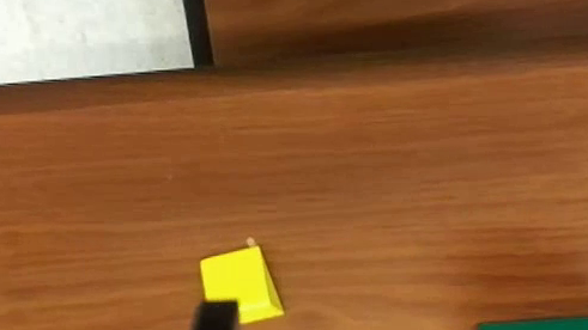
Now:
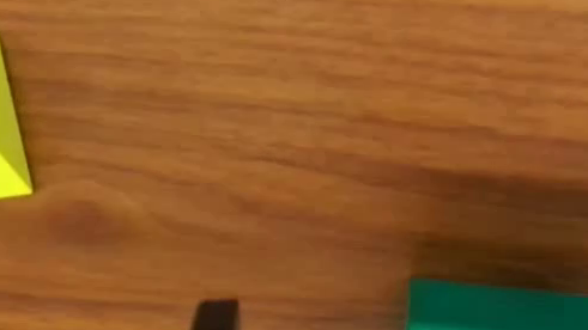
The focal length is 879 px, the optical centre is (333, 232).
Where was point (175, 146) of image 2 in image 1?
[355, 282]
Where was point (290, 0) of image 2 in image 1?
[405, 212]
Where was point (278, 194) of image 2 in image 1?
[409, 296]
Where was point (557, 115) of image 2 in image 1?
[543, 243]
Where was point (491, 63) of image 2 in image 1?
[508, 226]
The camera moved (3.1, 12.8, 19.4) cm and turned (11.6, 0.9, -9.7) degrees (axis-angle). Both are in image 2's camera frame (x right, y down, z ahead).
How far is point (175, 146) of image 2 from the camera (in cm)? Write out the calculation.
In image 1: (355, 282)
Lens distortion: small
With the camera's turn undone = (355, 282) rotated by (-11.6, -0.9, 9.7) degrees = (317, 466)
Parallax in y = 466 − 146 = 320 px
Pixels from centre = 466 − 232 = 234 px
Depth = (focal length × move down − pixels from centre × move ahead) ÷ parallax = (879 × 12.8 − 234 × 19.4) ÷ 320 = (11251.2 − 4539.6) ÷ 320 = 6711.6 ÷ 320 = 21.0 cm
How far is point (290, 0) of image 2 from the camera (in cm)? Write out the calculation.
In image 1: (405, 212)
Lens distortion: small
With the camera's turn undone = (405, 212) rotated by (-11.6, -0.9, 9.7) degrees = (379, 402)
Parallax in y = 402 − 0 = 402 px
Pixels from centre = 402 − 232 = 170 px
Depth = (focal length × move down − pixels from centre × move ahead) ÷ parallax = (879 × 12.8 − 170 × 19.4) ÷ 402 = (11251.2 − 3298) ÷ 402 = 7953.2 ÷ 402 = 19.8 cm
